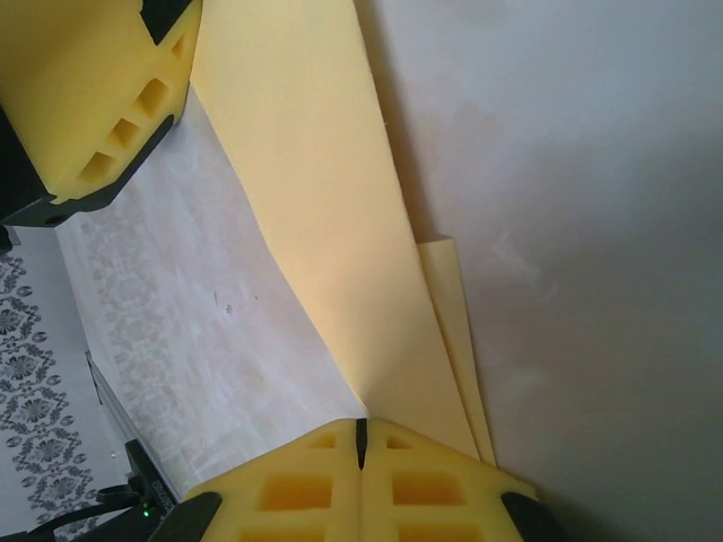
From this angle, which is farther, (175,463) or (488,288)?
(175,463)

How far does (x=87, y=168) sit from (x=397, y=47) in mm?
87

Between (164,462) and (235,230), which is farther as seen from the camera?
(164,462)

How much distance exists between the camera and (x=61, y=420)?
0.55 m

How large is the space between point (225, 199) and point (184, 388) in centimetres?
13.0

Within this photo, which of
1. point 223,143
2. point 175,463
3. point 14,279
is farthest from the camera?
point 14,279

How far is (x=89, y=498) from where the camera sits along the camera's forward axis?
1.952 feet

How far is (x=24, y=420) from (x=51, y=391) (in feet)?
0.14

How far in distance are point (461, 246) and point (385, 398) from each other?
0.04 metres

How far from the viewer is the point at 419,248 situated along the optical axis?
0.230 ft

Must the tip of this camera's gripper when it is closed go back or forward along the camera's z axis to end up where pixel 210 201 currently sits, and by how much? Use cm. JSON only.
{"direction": "forward", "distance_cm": 3.8}

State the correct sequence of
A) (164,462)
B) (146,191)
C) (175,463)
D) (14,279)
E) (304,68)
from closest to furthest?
(304,68)
(146,191)
(175,463)
(164,462)
(14,279)

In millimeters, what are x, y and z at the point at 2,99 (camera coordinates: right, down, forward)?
(-77, -38, 94)

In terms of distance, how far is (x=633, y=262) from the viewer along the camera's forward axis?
4.8 cm

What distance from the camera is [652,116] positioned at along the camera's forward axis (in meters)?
0.04

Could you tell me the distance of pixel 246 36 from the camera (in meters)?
0.09

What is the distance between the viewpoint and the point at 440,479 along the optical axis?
0.07m

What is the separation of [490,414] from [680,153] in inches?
1.74

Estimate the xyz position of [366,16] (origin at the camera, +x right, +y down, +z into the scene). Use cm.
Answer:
(0.1, -3.9, 6.7)

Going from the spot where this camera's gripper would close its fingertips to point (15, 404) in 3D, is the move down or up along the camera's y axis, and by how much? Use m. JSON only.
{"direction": "down", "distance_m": 0.117}

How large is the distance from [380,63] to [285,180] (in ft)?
0.11

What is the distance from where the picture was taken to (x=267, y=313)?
0.12 metres

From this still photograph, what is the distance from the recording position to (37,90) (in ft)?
0.30

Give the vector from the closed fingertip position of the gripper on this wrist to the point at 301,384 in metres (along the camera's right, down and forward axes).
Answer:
(-0.017, -0.007, 0.023)

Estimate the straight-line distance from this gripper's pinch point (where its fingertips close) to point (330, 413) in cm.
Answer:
1.8

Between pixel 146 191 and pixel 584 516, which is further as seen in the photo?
pixel 146 191

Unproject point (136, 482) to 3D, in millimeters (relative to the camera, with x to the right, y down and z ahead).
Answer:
(-194, 178, 379)
